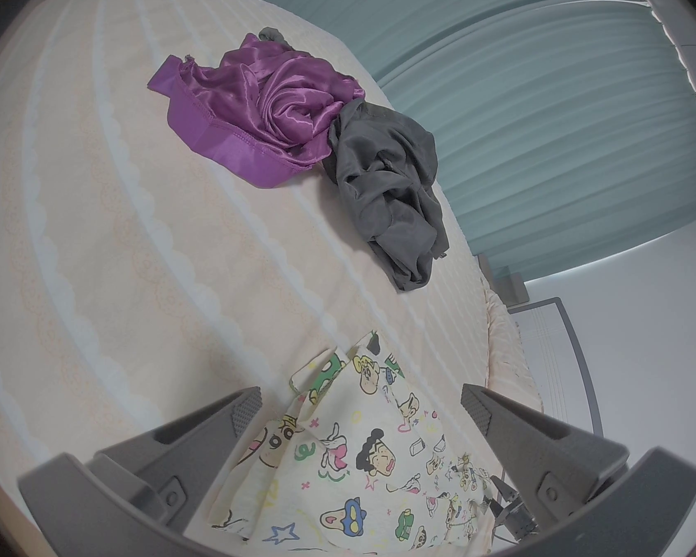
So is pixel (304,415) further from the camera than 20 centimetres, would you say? no
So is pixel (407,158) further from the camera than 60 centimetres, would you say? no
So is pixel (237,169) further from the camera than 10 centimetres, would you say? yes
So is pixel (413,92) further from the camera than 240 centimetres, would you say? no
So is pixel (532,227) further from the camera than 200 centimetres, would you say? no
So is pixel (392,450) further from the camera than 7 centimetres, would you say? yes
